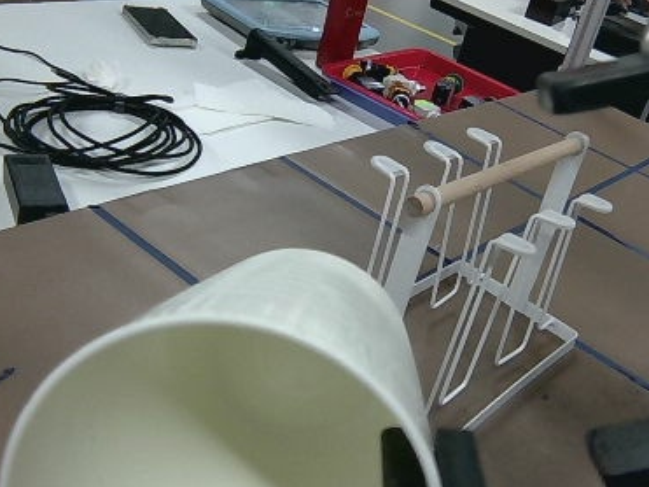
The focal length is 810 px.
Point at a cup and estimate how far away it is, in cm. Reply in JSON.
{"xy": [210, 428], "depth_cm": 19.9}
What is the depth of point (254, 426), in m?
0.206
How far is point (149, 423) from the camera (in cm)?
18.4
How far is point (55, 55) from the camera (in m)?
1.164
